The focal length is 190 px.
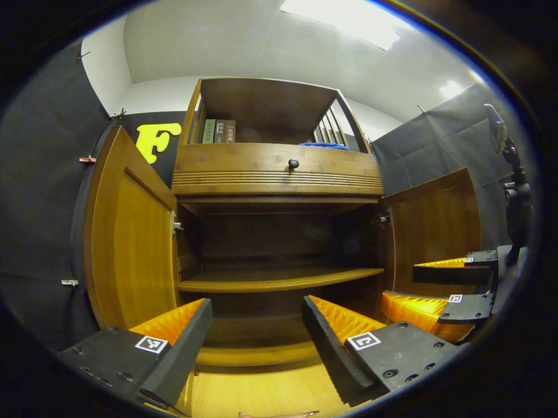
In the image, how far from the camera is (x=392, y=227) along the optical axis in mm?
436

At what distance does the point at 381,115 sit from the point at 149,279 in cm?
272.1

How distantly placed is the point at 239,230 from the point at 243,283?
334mm

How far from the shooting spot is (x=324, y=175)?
0.46 m

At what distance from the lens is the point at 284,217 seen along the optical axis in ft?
2.49

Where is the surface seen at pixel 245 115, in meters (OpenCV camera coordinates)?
(-0.148, -0.518, 0.793)

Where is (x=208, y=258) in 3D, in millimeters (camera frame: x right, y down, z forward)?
(-277, 226, 677)

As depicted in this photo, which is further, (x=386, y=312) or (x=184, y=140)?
(x=184, y=140)

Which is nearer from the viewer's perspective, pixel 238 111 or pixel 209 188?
pixel 209 188

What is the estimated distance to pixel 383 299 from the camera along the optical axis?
14.4 cm

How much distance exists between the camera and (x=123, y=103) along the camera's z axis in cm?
83.7

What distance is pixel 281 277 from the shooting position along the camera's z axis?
0.48 metres

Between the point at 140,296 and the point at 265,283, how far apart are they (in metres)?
0.29

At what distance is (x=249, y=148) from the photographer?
1.457 feet

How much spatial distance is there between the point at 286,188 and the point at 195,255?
379mm

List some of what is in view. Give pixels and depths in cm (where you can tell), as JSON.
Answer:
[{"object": "small dark knob", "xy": [293, 164], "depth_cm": 43.5}, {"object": "blue cloth", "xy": [324, 145]}, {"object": "pale wooden floor", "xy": [260, 394]}]

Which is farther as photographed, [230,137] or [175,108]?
[175,108]

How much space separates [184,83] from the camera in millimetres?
1082
